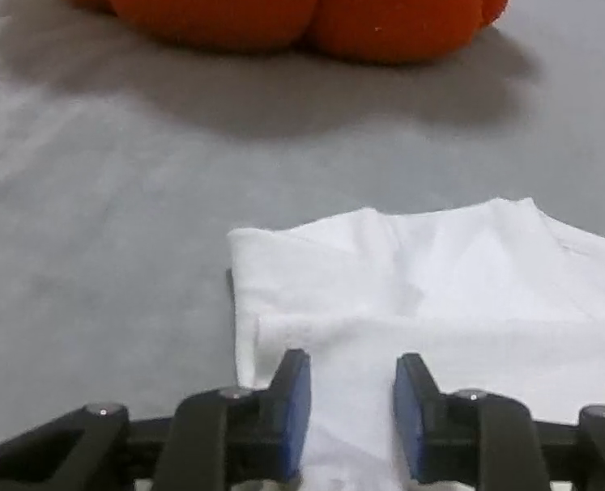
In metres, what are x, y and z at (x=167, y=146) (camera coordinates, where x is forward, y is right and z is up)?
(0.252, -0.058, 0.042)

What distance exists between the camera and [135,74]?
0.306 meters

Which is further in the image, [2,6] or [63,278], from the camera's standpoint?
[2,6]

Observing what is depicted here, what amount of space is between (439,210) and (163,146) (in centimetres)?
11.9

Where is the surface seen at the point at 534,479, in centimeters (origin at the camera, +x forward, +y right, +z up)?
(7.3, 3.1, -3.2)

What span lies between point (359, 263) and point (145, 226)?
0.077 m

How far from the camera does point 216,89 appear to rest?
0.993 feet

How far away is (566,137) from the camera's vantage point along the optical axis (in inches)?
12.57

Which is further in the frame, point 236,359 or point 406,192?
point 406,192

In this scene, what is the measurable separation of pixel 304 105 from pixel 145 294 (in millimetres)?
153

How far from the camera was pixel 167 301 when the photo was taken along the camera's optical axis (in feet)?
0.600

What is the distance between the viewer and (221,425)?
0.305ft

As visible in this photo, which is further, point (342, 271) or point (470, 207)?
point (470, 207)

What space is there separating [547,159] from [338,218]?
14.7 centimetres

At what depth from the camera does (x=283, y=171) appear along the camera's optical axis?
0.250 metres

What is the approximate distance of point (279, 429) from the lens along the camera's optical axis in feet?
0.328

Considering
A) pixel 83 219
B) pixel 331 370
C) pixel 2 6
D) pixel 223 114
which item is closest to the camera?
pixel 331 370

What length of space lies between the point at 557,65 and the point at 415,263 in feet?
1.019

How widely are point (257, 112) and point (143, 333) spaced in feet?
0.487

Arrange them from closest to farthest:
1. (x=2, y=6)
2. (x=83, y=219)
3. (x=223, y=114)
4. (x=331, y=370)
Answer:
(x=331, y=370), (x=83, y=219), (x=223, y=114), (x=2, y=6)

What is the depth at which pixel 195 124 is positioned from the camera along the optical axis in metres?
0.271

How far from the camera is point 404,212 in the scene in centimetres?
23.8

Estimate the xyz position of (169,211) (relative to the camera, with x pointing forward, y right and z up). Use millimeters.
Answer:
(218, -48, 12)
